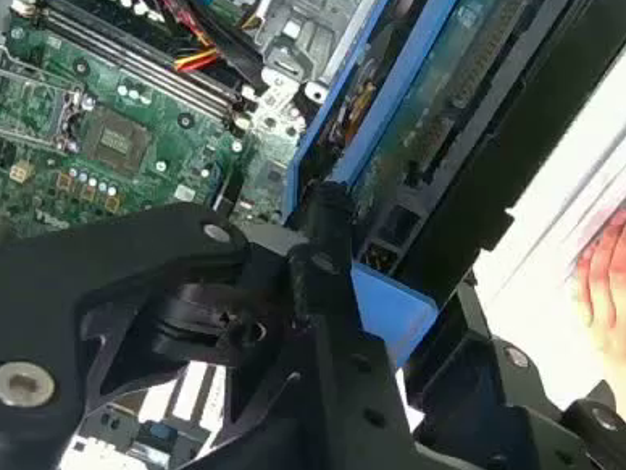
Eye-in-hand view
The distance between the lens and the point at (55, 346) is 7 centimetres.
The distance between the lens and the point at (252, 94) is 42 centimetres.
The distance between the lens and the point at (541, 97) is 11 centimetres.
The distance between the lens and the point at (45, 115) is 46 centimetres.
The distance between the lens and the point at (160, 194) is 48 centimetres.
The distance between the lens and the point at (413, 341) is 13 centimetres.
